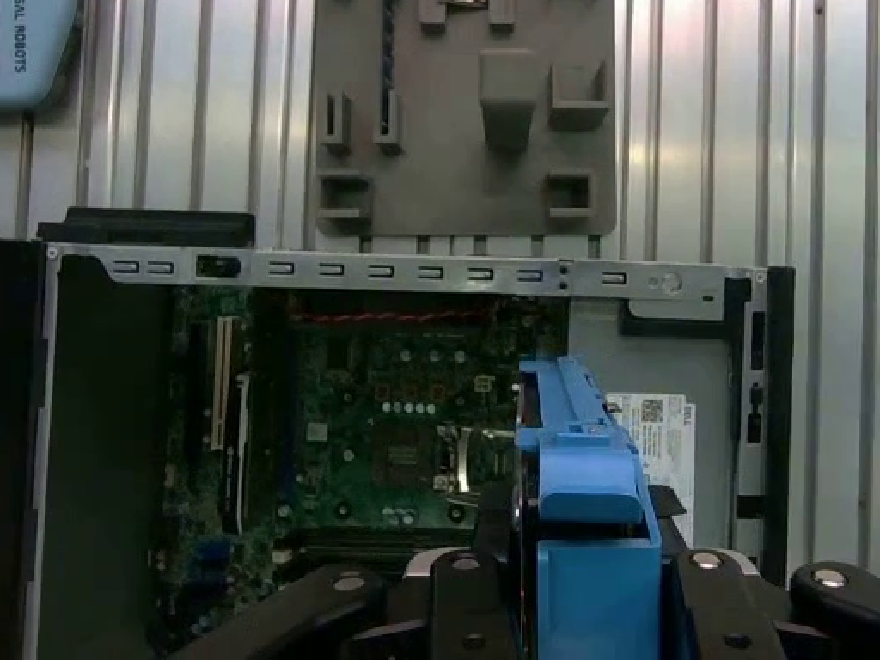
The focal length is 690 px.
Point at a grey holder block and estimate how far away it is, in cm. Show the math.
Position in the image: (511, 79)
Endpoints: (480, 98), (537, 102)
Apparent size = sqrt((537 - 480)**2 + (102 - 98)**2) = 57 px
Actual size ~ 2.8 cm
Distance = focal length * actual size / apparent size = 690 * 2.8 / 57 = 33.9 cm
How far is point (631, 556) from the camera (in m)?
0.120
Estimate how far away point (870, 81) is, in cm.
49.6
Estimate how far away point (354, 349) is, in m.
0.454
